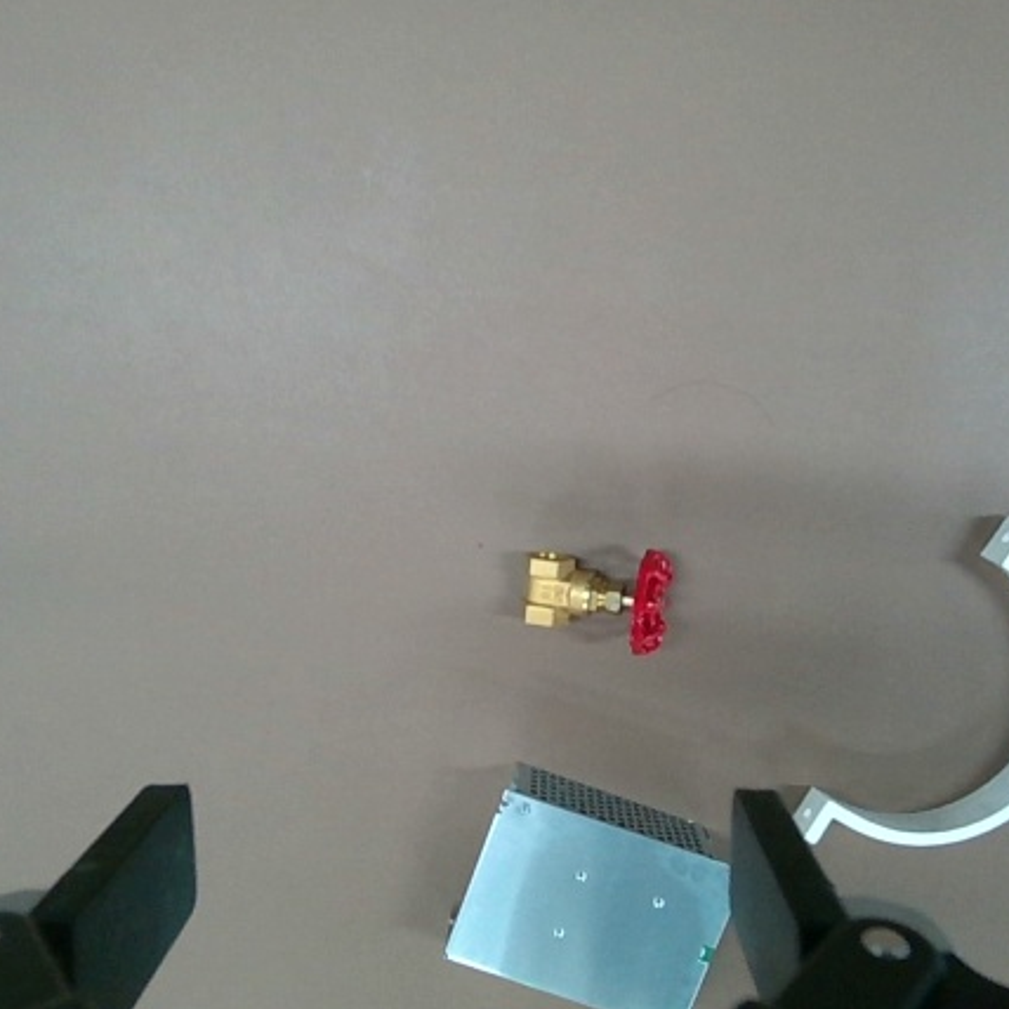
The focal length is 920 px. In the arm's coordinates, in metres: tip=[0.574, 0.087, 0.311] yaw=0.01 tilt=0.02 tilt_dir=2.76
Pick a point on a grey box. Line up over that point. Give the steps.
Grey box: pixel (595, 925)
Spot straight below the gripper: (512, 563)
Gap right in the picture ~ 0.040 m
Gap up in the picture ~ -0.181 m
Picture right, in the arm's axes = (cos(yaw), sin(yaw)) = (cos(0.01), sin(0.01)) = (1.000, 0.010)
Picture up, in the arm's axes = (-sin(yaw), cos(yaw)) = (-0.010, 1.000)
Move = gap right * picture right + gap up * picture up = 0.040 * (1.000, 0.010) + (-0.181) * (-0.010, 1.000) = (0.042, -0.181) m
New position = tip + move = (0.574, 0.087) + (0.042, -0.181) = (0.616, -0.094) m
Distance to move = sqrt(0.042**2 + (-0.181)**2) = 0.186 m
Lined up to begin with (within 0.02 m)? 0.186 >= 0.02, so no
